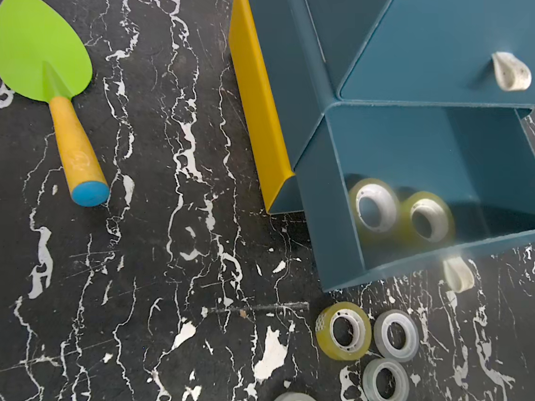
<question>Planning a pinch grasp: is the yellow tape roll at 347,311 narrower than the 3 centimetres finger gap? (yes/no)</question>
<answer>No.</answer>
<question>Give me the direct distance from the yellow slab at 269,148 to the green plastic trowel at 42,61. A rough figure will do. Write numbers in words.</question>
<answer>Twenty-two centimetres.</answer>
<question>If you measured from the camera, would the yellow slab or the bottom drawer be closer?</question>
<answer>The yellow slab.</answer>
